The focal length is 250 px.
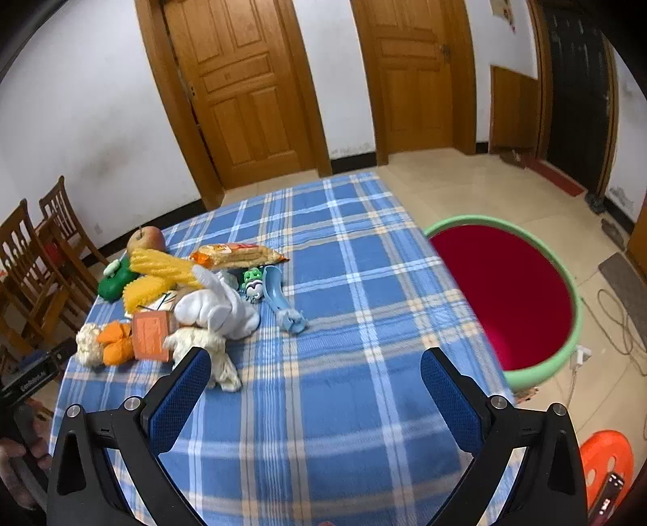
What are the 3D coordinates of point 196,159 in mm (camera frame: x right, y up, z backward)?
(-861, 832, -1486)

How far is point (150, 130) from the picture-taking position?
1205 millimetres

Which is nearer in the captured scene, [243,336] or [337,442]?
[337,442]

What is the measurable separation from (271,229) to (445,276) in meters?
0.232

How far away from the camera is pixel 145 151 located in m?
1.299

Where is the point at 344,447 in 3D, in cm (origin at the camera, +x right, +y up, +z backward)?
(1.8, -11.4, -13.9)

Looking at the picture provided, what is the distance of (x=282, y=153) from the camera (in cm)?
176.6

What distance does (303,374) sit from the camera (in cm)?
18.5

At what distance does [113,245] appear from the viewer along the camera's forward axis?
1.726 meters

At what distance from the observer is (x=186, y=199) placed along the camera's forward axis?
165.3 centimetres

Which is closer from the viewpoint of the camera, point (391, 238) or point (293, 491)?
point (293, 491)

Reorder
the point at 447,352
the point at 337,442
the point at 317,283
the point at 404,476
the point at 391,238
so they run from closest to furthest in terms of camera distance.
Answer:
the point at 404,476, the point at 337,442, the point at 447,352, the point at 317,283, the point at 391,238

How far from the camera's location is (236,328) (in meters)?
0.207

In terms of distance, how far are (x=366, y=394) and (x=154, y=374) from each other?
20.8cm

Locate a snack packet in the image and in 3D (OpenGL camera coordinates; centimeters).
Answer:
[238,254], at (-8.3, 2.3, -25.3)

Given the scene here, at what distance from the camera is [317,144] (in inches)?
61.69

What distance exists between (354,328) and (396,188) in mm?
1464

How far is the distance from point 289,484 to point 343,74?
181.9 centimetres
